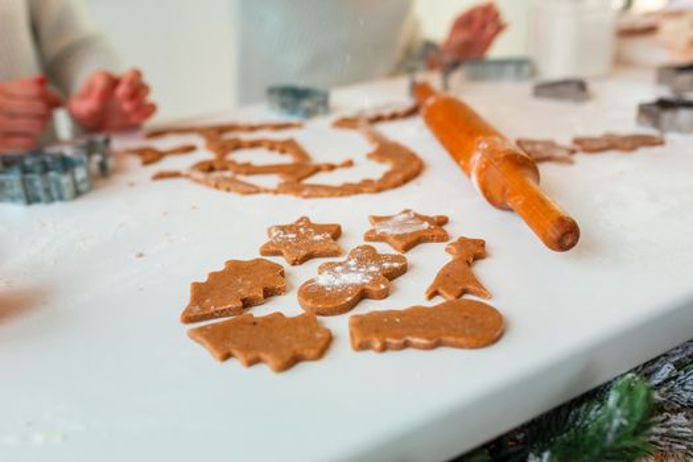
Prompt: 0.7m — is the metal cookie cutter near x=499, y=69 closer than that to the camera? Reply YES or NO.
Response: NO.

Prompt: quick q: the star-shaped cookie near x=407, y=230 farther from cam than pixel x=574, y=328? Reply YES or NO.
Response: YES.

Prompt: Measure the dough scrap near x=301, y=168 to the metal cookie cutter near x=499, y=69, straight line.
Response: ~0.532m.

